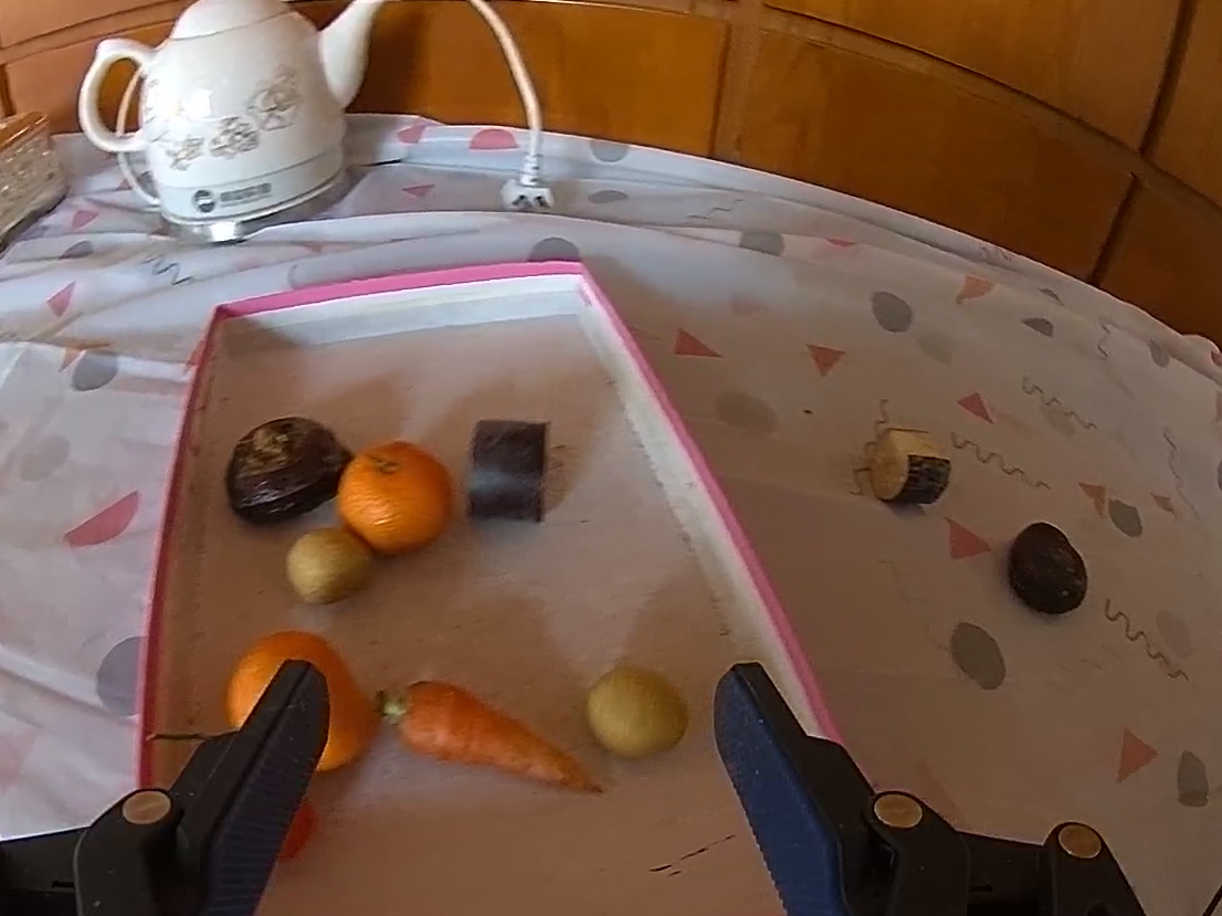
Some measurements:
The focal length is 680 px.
**Question:** Is it true that the carrot is closer to the camera than the white kettle?
**Answer:** yes

**Question:** If the image were flipped horizontally, which would be further left, the wood-like stub or the dark block @ [509, 469]?
**Answer:** the wood-like stub

**Question:** After swapping the dark block @ [509, 469] with the white kettle, is the dark block @ [509, 469] on the left or right side of the white kettle, as seen by the camera?
**Answer:** left

**Question:** If the column index for the white kettle were accidentally copied from the carrot, would it be too small or too large, with columns numbered left to right?
**Answer:** too large

**Question:** If you cut the photo vertically between the wood-like stub and the carrot, would the carrot be on the left-hand piece?
**Answer:** yes

